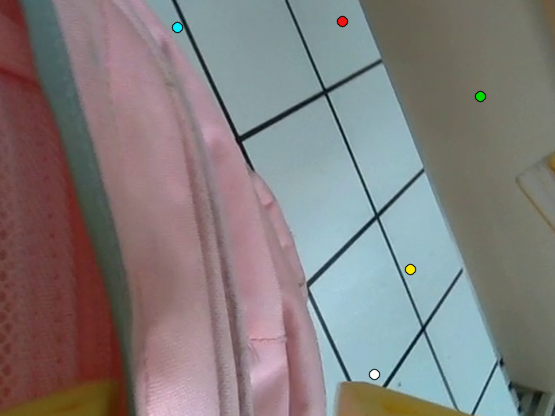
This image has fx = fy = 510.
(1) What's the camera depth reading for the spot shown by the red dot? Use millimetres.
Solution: ~404 millimeters
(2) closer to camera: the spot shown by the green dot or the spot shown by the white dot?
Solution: the spot shown by the white dot
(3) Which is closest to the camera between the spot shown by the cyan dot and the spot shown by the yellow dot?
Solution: the spot shown by the cyan dot
